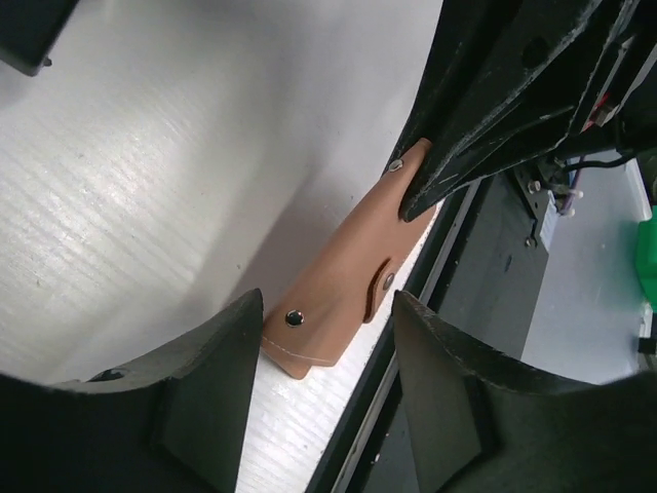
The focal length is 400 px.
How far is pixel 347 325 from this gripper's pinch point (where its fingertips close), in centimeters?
4.0

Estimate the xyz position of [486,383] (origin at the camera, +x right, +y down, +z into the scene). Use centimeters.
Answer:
(2.6, 2.2, 6.5)

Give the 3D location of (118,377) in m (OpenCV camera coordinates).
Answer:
(-0.037, 0.023, 0.072)

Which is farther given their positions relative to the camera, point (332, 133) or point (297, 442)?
point (332, 133)

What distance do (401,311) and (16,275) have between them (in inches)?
4.99

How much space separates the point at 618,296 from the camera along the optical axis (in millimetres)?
605

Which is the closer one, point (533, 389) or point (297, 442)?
point (533, 389)

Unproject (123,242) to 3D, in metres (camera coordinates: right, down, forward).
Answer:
(-0.077, -0.003, 0.153)

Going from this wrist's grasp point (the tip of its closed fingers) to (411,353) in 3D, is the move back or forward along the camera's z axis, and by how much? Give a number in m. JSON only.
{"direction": "back", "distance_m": 0.030}

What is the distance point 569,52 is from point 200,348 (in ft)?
0.464

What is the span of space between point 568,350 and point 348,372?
1.146 feet

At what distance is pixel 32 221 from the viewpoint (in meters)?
0.135

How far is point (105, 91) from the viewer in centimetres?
15.2

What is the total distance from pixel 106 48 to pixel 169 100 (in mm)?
28

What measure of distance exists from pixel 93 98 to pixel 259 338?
10.8 cm

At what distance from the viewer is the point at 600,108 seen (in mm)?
155

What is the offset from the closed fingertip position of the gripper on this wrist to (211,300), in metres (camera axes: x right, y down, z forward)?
(-0.048, 0.005, 0.026)

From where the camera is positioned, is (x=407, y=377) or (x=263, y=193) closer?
(x=407, y=377)

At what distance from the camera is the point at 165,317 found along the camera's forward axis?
0.162m

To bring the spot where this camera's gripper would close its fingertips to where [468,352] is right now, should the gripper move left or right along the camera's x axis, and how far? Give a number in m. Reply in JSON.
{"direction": "right", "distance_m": 0.033}

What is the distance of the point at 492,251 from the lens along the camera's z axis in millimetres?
341

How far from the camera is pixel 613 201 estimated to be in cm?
61.3

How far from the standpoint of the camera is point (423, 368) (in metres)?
0.103

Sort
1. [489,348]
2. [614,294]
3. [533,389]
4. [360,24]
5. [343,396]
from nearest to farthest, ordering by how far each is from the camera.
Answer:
[533,389]
[489,348]
[343,396]
[360,24]
[614,294]

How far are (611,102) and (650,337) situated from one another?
72.0cm

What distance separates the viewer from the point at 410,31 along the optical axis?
28.6 centimetres

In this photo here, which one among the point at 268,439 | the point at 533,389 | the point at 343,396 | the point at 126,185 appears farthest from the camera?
the point at 343,396
